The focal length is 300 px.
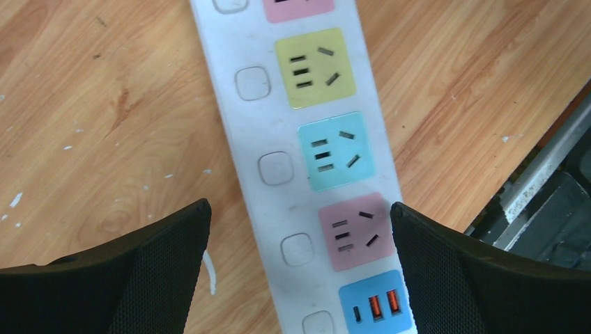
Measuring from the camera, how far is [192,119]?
6.61 inches

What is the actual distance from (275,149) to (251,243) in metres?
0.063

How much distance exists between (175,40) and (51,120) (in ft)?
0.257

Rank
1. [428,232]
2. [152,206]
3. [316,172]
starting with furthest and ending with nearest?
[152,206]
[316,172]
[428,232]

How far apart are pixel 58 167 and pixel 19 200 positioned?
0.026m

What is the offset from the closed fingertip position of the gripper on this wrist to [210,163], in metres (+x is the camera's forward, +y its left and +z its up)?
(0.021, 0.051, 0.022)

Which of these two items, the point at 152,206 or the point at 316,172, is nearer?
the point at 316,172

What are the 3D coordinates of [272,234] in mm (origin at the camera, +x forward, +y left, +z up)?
(146, 14, -31)

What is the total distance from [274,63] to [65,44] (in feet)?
0.377

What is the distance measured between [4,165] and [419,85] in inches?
9.28

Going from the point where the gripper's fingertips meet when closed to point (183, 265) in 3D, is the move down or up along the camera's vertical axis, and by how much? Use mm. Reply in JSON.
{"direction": "down", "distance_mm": 20}

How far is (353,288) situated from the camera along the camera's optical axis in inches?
5.97

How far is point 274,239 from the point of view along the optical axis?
0.146m

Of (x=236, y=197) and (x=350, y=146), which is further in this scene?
(x=236, y=197)

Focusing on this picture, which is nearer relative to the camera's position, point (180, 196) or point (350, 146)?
point (350, 146)

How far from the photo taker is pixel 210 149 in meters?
0.170

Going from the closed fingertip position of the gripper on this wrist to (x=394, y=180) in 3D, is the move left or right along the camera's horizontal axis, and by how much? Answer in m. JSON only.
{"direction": "right", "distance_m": 0.048}

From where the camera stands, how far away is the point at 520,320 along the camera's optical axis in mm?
63

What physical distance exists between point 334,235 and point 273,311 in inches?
2.67

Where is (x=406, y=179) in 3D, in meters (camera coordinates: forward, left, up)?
(0.185, -0.065, -0.006)

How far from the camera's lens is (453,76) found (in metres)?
0.186

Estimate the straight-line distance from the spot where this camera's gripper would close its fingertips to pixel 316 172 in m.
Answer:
0.019

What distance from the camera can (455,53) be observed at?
0.185 meters

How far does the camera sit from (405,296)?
156mm

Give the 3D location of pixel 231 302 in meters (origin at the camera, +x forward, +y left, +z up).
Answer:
(0.175, 0.040, -0.077)

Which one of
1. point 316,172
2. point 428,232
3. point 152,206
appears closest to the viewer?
point 428,232

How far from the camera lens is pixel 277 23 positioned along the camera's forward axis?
142mm
